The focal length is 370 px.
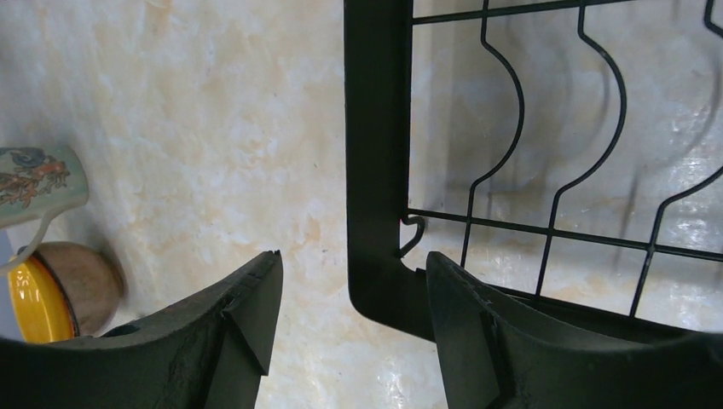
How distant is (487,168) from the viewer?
0.188 metres

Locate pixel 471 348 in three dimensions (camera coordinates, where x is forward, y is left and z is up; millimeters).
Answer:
(90, -27, -35)

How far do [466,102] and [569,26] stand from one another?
52mm

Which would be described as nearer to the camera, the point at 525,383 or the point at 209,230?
the point at 525,383

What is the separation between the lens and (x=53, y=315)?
36.2 centimetres

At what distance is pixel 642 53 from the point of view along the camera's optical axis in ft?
0.474

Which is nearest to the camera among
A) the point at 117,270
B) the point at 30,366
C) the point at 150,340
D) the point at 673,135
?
the point at 30,366

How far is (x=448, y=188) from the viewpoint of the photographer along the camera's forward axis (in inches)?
7.96

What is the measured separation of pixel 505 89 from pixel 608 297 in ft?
0.368

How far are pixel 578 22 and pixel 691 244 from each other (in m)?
0.105

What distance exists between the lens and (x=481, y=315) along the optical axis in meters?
0.084

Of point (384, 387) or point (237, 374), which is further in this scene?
point (384, 387)

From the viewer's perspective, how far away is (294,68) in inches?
9.08

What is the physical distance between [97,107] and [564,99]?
40.9cm

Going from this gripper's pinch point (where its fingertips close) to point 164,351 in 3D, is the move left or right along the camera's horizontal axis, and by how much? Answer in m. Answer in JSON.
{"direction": "left", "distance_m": 0.028}

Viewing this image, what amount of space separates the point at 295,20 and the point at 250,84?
0.057 meters

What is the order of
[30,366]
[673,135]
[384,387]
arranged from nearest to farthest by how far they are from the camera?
1. [30,366]
2. [673,135]
3. [384,387]

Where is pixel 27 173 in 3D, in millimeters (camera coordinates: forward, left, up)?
(369, 339, 34)

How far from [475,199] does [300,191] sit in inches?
4.72

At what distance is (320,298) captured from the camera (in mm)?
277

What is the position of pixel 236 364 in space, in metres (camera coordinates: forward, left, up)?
(0.094, 0.032, -0.040)

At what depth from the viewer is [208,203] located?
31.4 cm

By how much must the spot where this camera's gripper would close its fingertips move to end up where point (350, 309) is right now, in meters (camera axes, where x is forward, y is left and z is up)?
(0.115, 0.004, -0.053)

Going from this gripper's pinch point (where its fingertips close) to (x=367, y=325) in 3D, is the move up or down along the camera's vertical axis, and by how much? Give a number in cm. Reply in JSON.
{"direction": "down", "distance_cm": 6.4}

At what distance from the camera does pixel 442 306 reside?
0.401ft

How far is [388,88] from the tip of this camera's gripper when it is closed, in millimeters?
72
